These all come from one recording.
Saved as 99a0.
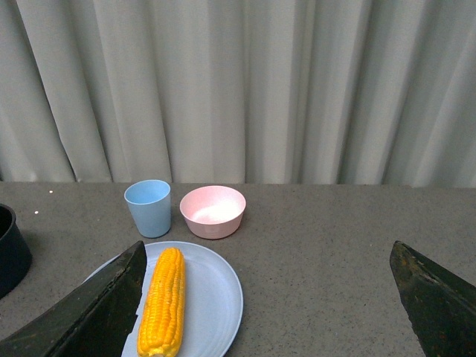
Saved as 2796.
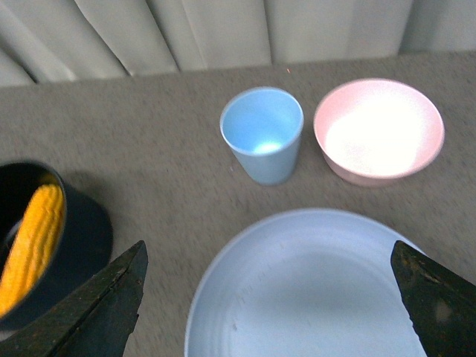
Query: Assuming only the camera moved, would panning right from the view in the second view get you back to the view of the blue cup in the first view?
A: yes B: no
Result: A
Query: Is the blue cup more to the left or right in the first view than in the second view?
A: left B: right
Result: A
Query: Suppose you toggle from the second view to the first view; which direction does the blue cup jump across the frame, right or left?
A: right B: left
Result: B
